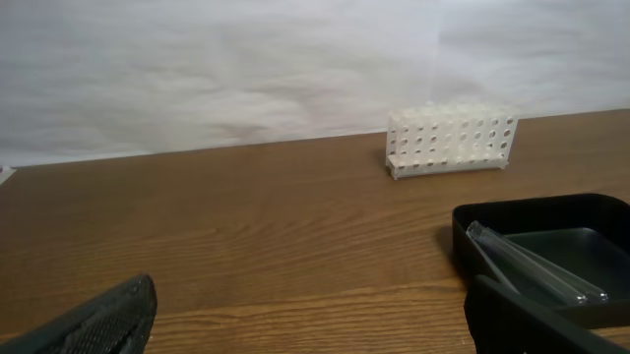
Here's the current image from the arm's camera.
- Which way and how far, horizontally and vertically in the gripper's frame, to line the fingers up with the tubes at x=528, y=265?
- 8.3 in to the right / 5.8 in down
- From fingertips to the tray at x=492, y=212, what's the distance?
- 12.8 in
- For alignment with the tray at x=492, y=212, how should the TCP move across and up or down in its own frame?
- 7.4 in to the right / 4.6 in down
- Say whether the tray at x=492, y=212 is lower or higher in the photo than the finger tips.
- higher
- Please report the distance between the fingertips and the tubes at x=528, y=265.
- 12.6 in
